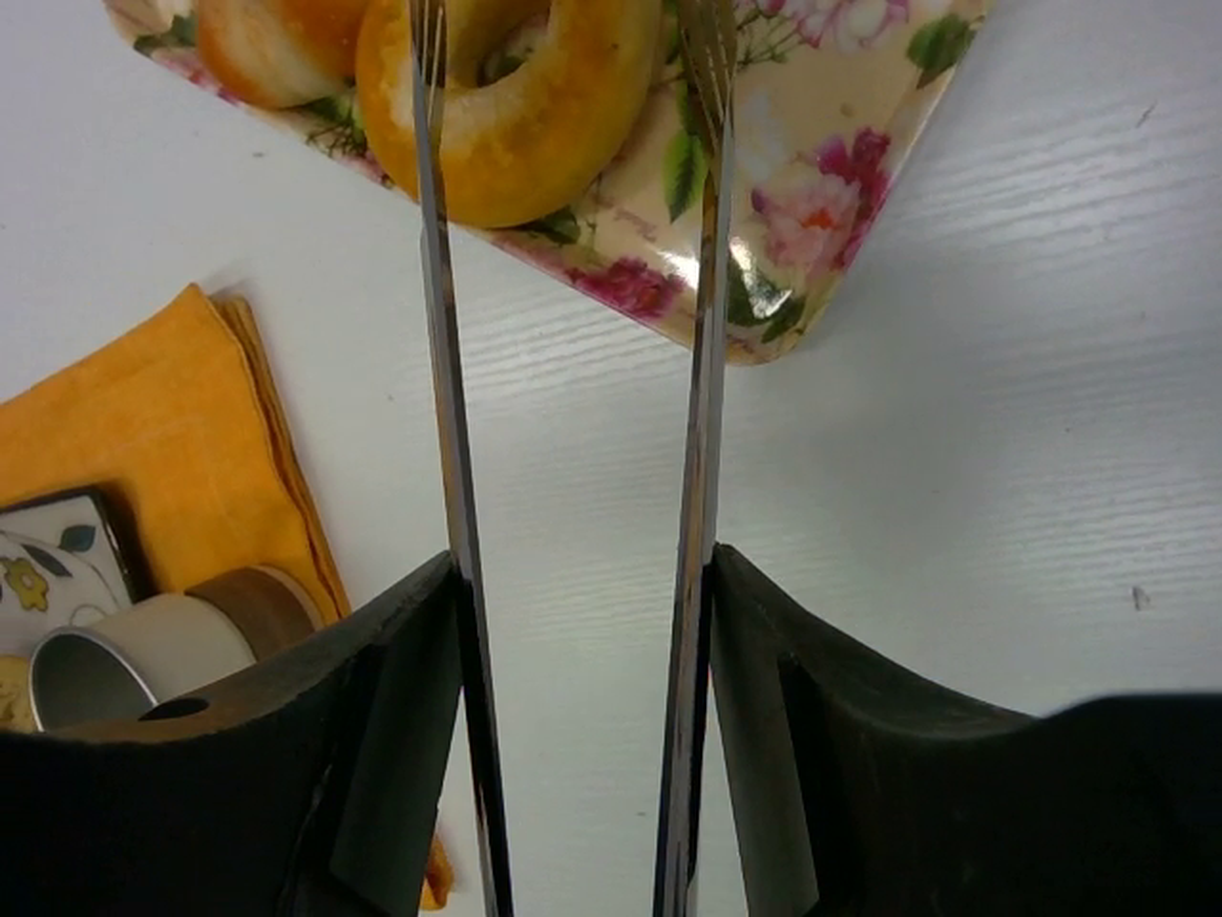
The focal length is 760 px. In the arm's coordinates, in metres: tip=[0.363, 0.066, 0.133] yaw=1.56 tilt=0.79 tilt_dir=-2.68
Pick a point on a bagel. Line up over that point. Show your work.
Bagel: at (527, 138)
Spot straight below the gripper: (732, 467)
Error right in the image ≈ -0.042 m
Error up in the image ≈ 0.094 m
Image right, in the arm's axes = (cos(yaw), sin(yaw)) = (cos(1.56), sin(1.56)) = (0.011, 1.000)
Image up, in the arm's axes = (-sin(yaw), cos(yaw)) = (-1.000, 0.011)
Move = error right · image right + error up · image up = -0.042 · (0.011, 1.000) + 0.094 · (-1.000, 0.011) = (-0.094, -0.041) m
New position = tip + move = (0.363, 0.066) + (-0.094, -0.041) = (0.269, 0.025) m
Distance to move = √((-0.094)² + (-0.041)²) = 0.103 m
Lined up already (within 0.02 m)? 0.103 ≥ 0.02, so no
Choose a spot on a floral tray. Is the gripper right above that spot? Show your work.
Floral tray: at (842, 77)
Spot straight below the gripper: (732, 467)
Error right in the image ≈ 0.032 m
Error up in the image ≈ 0.108 m
Image right, in the arm's axes = (cos(yaw), sin(yaw)) = (cos(1.56), sin(1.56)) = (0.011, 1.000)
Image up, in the arm's axes = (-sin(yaw), cos(yaw)) = (-1.000, 0.011)
Move = error right · image right + error up · image up = 0.032 · (0.011, 1.000) + 0.108 · (-1.000, 0.011) = (-0.108, 0.033) m
New position = tip + move = (0.363, 0.066) + (-0.108, 0.033) = (0.255, 0.099) m
Distance to move = √((-0.108)² + 0.033²) = 0.113 m
Lined up (within 0.02 m)? 0.113 ≥ 0.02, so no
